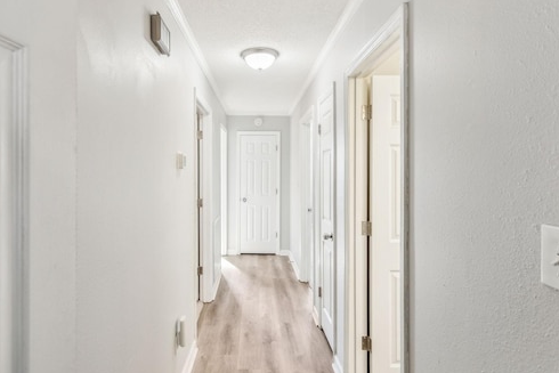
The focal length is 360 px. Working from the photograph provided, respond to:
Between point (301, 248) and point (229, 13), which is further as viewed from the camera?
point (301, 248)

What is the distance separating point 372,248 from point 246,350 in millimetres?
1351

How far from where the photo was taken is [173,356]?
2.05 meters

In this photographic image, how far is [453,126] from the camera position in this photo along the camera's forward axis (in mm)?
1097

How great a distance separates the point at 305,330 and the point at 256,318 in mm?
497

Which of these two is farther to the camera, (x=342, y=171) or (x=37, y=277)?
(x=342, y=171)

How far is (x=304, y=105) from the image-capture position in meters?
4.32

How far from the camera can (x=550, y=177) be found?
2.47 ft

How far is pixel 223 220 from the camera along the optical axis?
5705 mm

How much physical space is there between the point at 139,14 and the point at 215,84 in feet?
8.26

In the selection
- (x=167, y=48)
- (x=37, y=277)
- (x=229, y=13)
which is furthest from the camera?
(x=229, y=13)

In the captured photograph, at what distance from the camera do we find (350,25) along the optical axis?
85.7 inches

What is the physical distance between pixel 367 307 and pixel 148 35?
1930 mm

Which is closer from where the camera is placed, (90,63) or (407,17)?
(90,63)

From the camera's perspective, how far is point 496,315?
91 centimetres

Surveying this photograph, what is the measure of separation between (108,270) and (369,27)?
1636 millimetres

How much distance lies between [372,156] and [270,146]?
3.73 metres

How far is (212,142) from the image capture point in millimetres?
3899

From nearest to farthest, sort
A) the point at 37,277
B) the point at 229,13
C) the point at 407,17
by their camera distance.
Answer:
the point at 37,277 < the point at 407,17 < the point at 229,13

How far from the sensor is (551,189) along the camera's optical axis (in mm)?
752

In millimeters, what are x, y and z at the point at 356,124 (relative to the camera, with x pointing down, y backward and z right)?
(-376, -2211, 463)

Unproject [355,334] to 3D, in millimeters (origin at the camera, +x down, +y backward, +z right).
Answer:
(905, -2227, 457)

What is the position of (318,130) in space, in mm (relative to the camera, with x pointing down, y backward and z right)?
(-513, -3302, 353)
